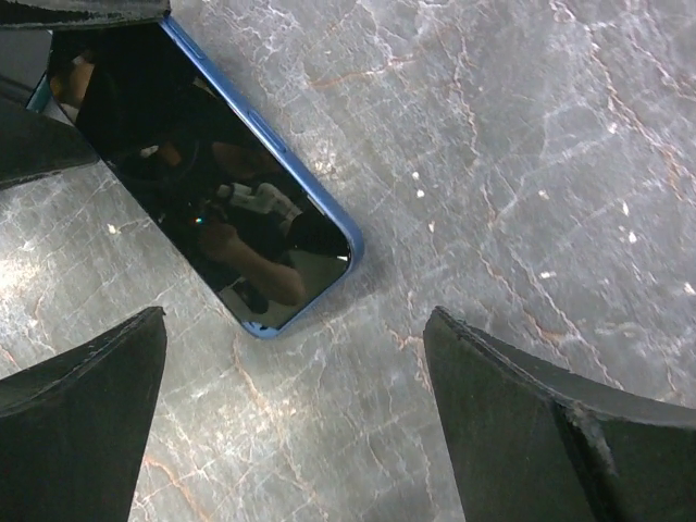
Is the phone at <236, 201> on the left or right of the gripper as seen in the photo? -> Left.
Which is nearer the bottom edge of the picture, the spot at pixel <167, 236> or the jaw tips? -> The jaw tips.
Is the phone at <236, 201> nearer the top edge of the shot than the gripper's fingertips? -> Yes.
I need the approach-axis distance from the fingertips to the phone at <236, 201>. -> 0.038 meters.
